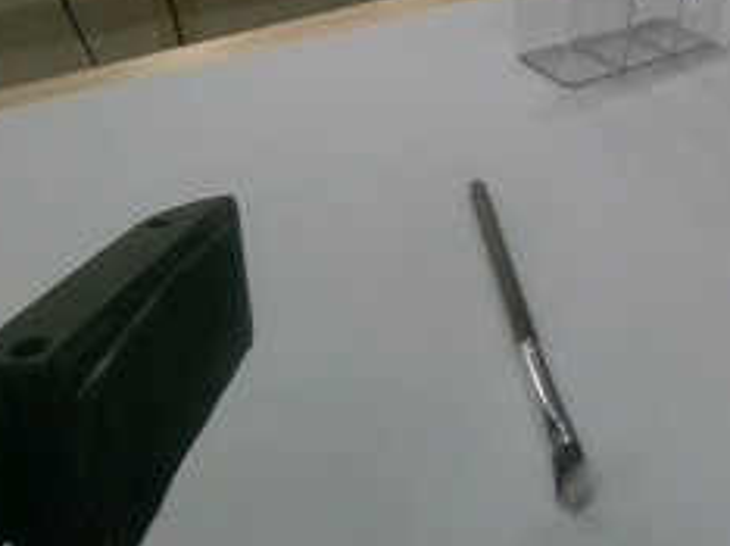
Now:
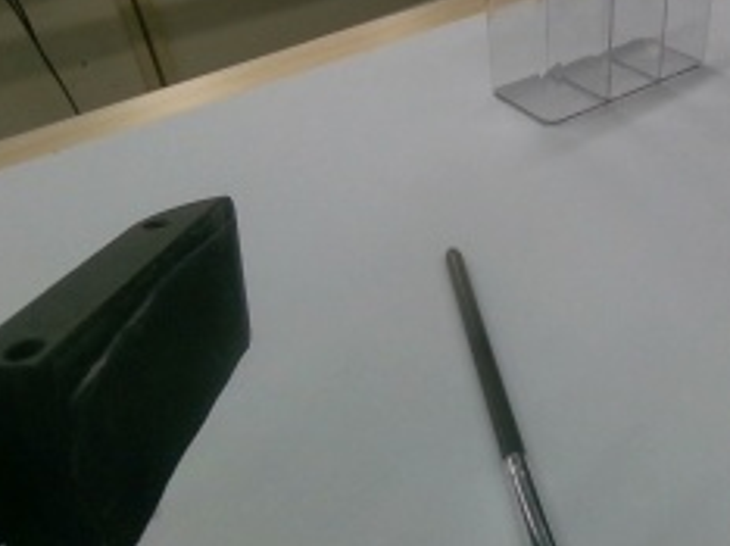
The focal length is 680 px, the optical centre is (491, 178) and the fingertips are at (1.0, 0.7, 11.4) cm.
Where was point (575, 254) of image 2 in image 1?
[591, 198]
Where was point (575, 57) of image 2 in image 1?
[596, 31]
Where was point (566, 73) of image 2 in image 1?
[587, 44]
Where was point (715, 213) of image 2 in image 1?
[722, 170]
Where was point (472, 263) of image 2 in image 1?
[496, 199]
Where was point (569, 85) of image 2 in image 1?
[589, 55]
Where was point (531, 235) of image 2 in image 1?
[550, 180]
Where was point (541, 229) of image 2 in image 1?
[559, 175]
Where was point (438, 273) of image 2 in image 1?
[462, 206]
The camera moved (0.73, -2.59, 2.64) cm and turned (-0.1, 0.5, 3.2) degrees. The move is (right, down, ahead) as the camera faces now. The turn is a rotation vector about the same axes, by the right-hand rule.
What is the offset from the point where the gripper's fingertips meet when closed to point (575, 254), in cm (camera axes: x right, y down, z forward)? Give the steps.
Match in image 1: (591, 198)
Lens distortion: small
Without the rotation = (591, 198) rotated by (0.1, -0.5, -3.2) degrees = (586, 191)
Parallax in y = 191 - 254 = -63 px
Pixels from centre = 191 - 178 = 13 px
Depth = (focal length * move down - pixels from centre * move ahead) / parallax = (680 * (-2.59) - 13 * 2.64) / (-63) = (-1761.2 - 34.32) / (-63) = -1795.52 / (-63) = 28.5 cm
Right of the camera = (x - centre x) * depth / focal length = (575 - 491) * 28.5 / 680 = 3.5 cm
Down from the camera = (y - centre y) * depth / focal length = (254 - 178) * 28.5 / 680 = 3.2 cm
From the fingertips = (right, down, depth) - fingertips = (3.5, 3.2, 28.5) - (1.0, 0.7, 11.4) = (2.5, 2.5, 17.1) cm
If I closed now, would that point be between the fingertips? no
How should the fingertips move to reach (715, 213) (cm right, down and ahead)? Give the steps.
Match in image 1: (722, 170)
Lens distortion: small
Without the rotation = (722, 170) rotated by (0.1, -0.5, -3.2) degrees = (715, 156)
Parallax in y = 156 - 213 = -57 px
Pixels from centre = 156 - 178 = -22 px
Depth = (focal length * move down - pixels from centre * move ahead) / parallax = (680 * (-2.59) - (-22) * 2.64) / (-57) = (-1761.2 - (-58.08)) / (-57) = -1703.12 / (-57) = 29.9 cm
Right of the camera = (x - centre x) * depth / focal length = (715 - 491) * 29.9 / 680 = 9.8 cm
Down from the camera = (y - centre y) * depth / focal length = (213 - 178) * 29.9 / 680 = 1.5 cm
From the fingertips = (right, down, depth) - fingertips = (9.8, 1.5, 29.9) - (1.0, 0.7, 11.4) = (8.8, 0.8, 18.5) cm
If I closed now, would that point be between the fingertips? no
